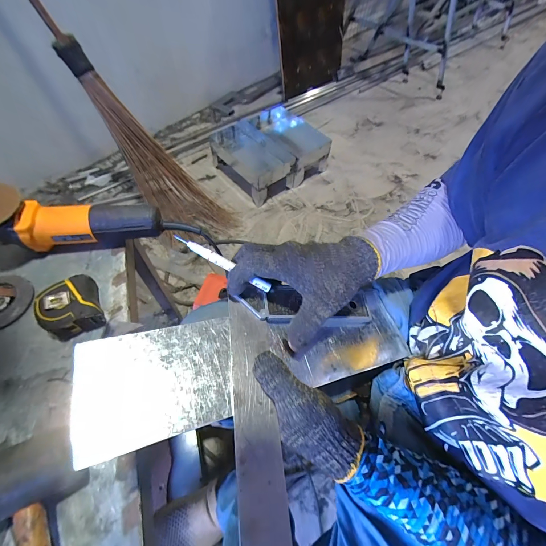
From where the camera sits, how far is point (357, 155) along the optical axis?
1.550 m

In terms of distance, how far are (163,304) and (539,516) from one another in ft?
2.690

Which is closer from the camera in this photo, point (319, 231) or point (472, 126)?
point (319, 231)

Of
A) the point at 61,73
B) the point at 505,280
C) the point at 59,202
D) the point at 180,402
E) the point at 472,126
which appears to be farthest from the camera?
the point at 472,126

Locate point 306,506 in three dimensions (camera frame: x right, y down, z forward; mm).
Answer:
(87, 596, 735)

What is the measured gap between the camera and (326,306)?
30.5cm

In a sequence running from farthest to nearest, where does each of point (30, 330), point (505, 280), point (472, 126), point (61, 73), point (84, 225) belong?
point (472, 126), point (61, 73), point (84, 225), point (30, 330), point (505, 280)

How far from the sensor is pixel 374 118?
1718mm

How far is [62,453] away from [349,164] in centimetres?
154.7

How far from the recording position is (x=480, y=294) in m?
0.258

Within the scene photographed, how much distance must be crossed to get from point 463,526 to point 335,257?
26.3cm

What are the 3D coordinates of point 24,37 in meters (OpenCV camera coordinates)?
(-0.816, -0.774, 0.946)

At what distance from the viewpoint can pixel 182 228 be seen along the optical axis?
515 millimetres

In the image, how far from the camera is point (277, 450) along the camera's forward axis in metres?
0.264

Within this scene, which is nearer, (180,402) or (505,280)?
(505,280)

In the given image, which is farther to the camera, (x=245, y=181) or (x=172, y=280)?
(x=245, y=181)

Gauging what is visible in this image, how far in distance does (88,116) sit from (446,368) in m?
1.566

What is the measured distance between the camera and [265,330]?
12.93 inches

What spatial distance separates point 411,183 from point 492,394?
1386 mm

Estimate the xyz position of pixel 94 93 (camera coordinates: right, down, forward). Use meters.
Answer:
(-0.534, -0.537, 0.862)

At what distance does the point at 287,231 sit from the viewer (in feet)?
4.035

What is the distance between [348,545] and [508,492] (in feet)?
0.533

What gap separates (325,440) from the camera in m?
0.271
